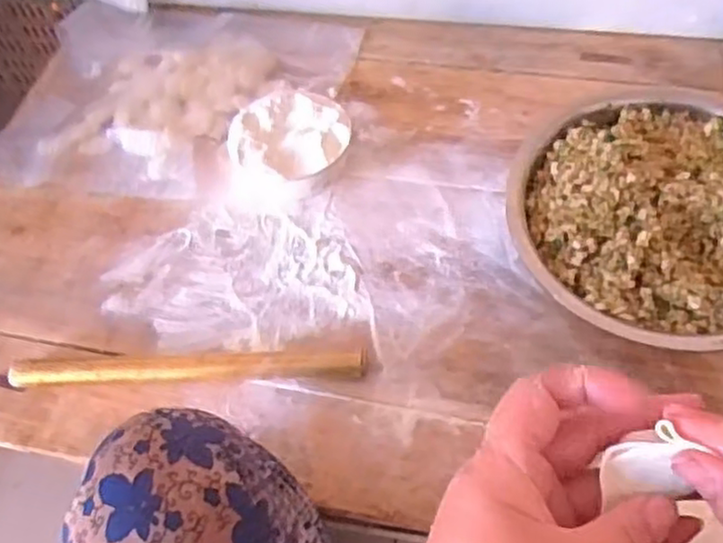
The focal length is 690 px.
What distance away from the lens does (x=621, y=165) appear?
573 millimetres

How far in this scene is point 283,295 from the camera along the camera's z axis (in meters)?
0.648

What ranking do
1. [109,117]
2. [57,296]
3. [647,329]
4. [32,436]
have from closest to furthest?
[647,329] < [32,436] < [57,296] < [109,117]

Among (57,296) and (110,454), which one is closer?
(110,454)

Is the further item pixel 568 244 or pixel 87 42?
pixel 87 42

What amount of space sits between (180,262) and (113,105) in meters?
0.221

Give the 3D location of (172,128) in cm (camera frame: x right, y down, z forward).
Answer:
(-20.1, -15.2, 73.8)

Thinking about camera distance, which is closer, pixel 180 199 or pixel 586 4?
pixel 180 199

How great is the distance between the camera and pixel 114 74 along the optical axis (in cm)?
80.8

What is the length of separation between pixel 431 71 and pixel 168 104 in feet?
0.961

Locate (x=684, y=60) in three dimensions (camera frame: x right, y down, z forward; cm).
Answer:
(35.2, -22.9, 75.5)

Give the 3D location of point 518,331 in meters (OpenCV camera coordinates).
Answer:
(0.139, 0.053, 0.613)

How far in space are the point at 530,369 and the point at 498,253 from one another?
0.118m

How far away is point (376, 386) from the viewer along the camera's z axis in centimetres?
59.1

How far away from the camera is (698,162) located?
0.599m

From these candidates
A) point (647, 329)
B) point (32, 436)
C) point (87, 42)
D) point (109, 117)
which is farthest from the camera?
point (87, 42)

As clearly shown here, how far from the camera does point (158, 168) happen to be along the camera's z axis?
28.33 inches

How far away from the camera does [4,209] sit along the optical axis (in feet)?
2.346

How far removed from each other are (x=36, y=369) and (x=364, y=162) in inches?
14.43

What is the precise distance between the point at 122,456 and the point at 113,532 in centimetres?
4.1

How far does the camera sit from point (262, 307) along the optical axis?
2.103 feet

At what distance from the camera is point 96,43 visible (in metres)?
0.837

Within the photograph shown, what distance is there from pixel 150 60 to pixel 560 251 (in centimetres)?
52.1
